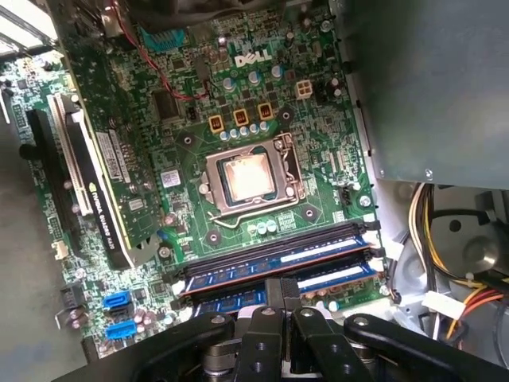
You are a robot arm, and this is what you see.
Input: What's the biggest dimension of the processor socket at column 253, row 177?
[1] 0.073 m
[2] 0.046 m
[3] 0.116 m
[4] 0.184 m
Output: 1
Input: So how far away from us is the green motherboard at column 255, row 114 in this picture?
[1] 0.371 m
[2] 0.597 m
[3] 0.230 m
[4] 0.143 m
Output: 3
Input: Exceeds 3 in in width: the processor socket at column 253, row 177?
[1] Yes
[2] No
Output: 2
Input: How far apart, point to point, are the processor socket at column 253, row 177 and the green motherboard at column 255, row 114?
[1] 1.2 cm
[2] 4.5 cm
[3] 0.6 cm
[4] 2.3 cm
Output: 2
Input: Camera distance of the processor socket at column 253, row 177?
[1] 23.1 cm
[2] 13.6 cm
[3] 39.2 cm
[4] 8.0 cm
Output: 1
